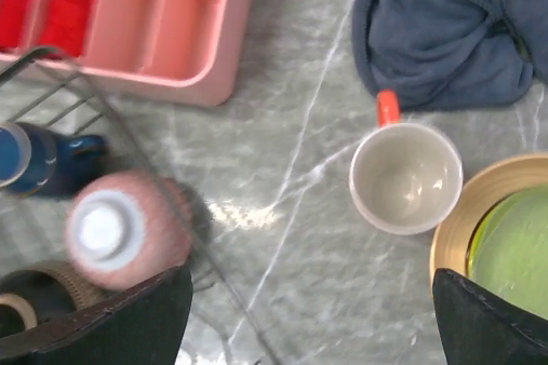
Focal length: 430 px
how much distance between gripper fingers and the pink patterned bowl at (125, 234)
Roughly is fine. Don't use digits.
twenty-five centimetres
If the end effector travels 20 centimetres straight along where it's pointed, does it stop short of the pink tray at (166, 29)?
yes
How far laterally do the gripper fingers have to travel to be aligned with the pink tray? Roughly is fine. Don't use digits.
fourteen centimetres to the left
